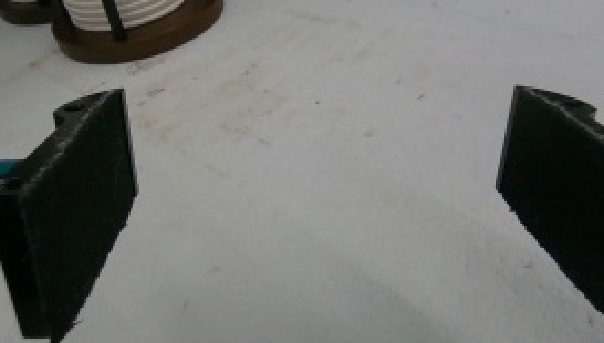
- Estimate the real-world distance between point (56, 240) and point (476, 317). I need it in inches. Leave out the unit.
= 4.2
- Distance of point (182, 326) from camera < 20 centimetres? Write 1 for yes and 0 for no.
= 1
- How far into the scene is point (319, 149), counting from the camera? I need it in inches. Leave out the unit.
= 7.4
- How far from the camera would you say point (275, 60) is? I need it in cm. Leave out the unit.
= 24.1
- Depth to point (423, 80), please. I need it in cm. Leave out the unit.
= 21.2
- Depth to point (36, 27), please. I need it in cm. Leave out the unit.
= 31.3
